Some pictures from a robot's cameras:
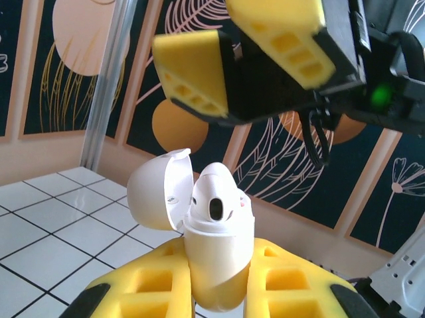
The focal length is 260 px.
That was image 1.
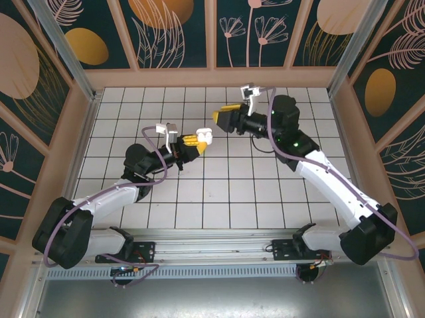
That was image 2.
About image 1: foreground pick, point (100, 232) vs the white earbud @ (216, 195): the white earbud @ (216, 195)
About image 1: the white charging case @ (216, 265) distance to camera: 3 inches
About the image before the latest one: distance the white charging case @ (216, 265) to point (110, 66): 32 inches
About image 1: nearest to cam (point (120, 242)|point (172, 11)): point (120, 242)
